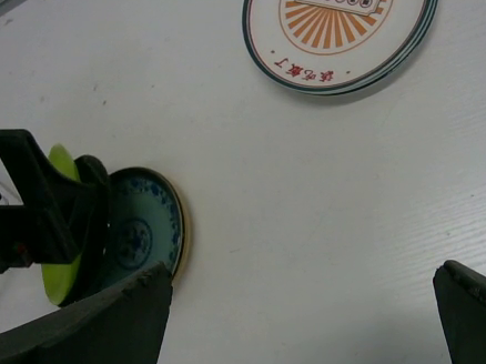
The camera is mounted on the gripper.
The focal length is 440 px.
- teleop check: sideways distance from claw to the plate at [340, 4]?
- right 0.035 m
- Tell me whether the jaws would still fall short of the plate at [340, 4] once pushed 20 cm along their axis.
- yes
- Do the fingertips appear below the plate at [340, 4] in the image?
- yes
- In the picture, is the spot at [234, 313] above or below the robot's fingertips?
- below
